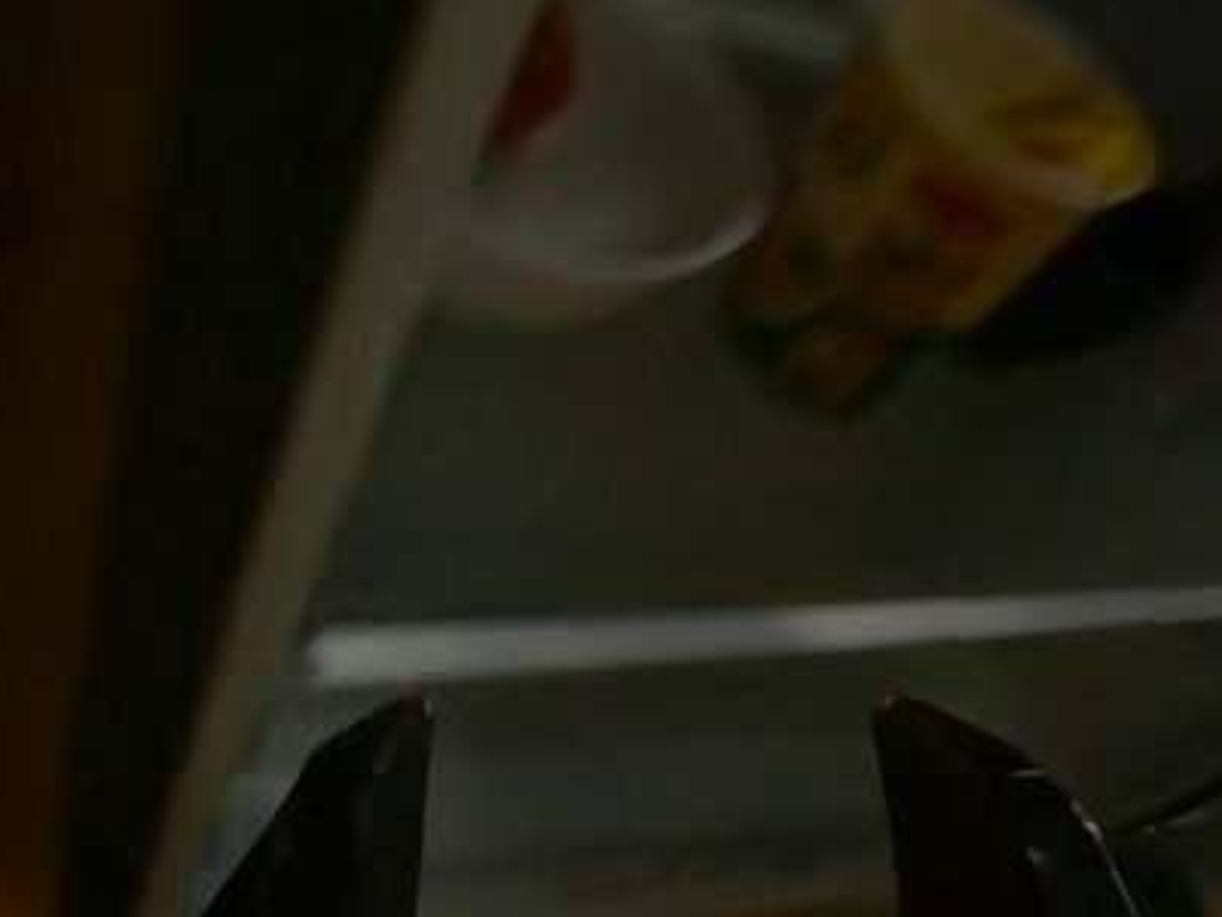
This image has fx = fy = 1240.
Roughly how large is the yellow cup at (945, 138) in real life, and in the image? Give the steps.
Physical size: about 12.2 cm
Endpoints: (734, 307), (1073, 37)
Size in the image = sqrt((1073 - 734)^2 + (307 - 37)^2) = 433 px
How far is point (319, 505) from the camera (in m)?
0.20
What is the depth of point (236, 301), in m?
0.17
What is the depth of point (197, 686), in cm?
23.5
